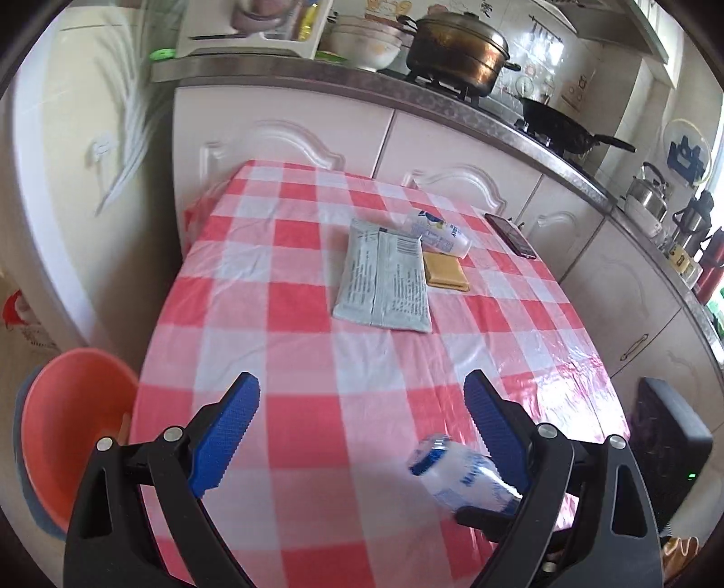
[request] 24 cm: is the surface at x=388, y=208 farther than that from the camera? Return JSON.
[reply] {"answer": true}
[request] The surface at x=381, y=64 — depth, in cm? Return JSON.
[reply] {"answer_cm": 36.1}
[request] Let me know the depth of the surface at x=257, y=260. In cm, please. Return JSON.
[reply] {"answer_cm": 27.1}
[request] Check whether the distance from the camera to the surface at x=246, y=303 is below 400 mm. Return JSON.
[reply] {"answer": true}
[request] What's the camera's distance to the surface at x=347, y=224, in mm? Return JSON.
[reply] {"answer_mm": 360}
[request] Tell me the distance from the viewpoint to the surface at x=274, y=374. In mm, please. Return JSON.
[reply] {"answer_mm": 196}
